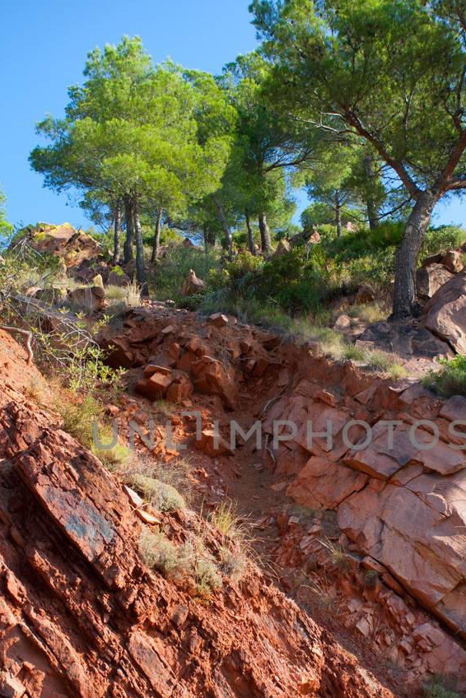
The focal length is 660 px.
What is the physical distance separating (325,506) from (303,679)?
2.89m

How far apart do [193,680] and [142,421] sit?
4683 millimetres

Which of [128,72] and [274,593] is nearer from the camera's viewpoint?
[274,593]

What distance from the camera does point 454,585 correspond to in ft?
23.6

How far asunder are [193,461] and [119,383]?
6.03ft

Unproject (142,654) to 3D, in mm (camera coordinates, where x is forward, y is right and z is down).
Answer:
(5307, -768, 2580)

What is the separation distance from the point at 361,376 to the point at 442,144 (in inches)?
250

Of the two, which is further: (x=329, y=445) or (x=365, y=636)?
(x=329, y=445)

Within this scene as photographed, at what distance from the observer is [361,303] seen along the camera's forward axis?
13.0m

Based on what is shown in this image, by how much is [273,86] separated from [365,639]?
11.0m

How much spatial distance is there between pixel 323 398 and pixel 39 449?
15.5 feet

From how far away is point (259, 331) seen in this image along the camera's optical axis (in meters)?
11.8

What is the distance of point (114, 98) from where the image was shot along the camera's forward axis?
58.5ft

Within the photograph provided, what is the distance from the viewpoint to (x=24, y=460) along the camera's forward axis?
616 cm

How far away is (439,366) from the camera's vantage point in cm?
988

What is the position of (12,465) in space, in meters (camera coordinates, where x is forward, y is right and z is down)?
(6.26, -2.07, 1.12)

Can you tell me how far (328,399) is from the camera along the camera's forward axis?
31.8ft

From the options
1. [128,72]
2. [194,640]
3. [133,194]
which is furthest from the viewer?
[128,72]

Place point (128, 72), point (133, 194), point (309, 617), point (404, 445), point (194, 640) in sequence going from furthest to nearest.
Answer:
point (128, 72) → point (133, 194) → point (404, 445) → point (309, 617) → point (194, 640)

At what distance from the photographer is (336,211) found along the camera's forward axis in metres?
20.9

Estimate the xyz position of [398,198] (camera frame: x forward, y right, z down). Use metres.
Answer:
(16.26, 4.04, -3.58)

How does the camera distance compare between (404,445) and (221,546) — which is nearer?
(221,546)

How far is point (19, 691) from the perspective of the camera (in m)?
4.64
